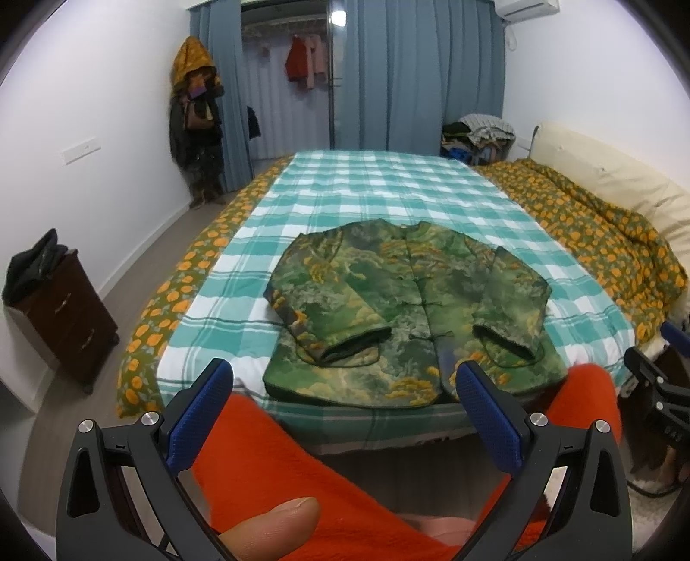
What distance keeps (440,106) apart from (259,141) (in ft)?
9.21

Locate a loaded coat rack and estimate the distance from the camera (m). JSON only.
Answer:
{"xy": [194, 121], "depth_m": 1.722}

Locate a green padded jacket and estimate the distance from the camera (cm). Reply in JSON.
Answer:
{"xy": [409, 310], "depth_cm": 49.2}

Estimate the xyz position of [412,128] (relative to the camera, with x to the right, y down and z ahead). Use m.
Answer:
(0.676, -1.528, 2.203)

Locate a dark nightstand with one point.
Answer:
(60, 310)

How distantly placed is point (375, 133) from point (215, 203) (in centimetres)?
180.3

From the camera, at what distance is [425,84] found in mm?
1902

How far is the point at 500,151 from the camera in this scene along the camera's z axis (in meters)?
2.09

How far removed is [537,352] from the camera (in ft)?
1.28

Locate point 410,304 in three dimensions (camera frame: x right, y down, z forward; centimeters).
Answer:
(13.2, 3.8, 50.8)

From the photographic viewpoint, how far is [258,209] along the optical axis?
0.96 m

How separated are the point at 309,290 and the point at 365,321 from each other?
0.13 meters

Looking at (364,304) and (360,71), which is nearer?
(364,304)

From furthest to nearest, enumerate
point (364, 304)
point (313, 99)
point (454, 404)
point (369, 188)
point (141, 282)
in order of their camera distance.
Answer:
point (313, 99) → point (141, 282) → point (369, 188) → point (364, 304) → point (454, 404)

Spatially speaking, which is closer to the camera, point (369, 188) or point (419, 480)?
point (419, 480)

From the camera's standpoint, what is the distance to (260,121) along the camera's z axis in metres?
3.43

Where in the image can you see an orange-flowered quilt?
(603, 250)

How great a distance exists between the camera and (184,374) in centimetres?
39.0

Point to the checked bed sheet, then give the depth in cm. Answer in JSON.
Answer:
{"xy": [388, 190], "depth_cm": 112.0}

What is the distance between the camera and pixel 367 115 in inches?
87.12

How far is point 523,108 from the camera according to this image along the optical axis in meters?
1.64

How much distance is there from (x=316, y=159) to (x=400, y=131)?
1.22 m
